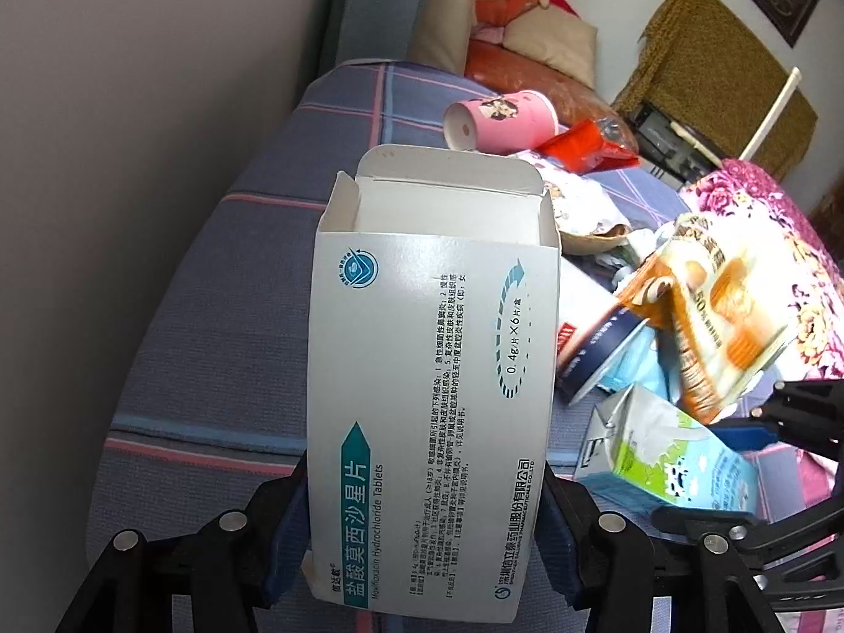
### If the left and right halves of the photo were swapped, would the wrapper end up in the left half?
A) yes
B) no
A

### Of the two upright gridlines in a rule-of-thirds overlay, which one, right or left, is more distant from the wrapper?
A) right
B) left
B

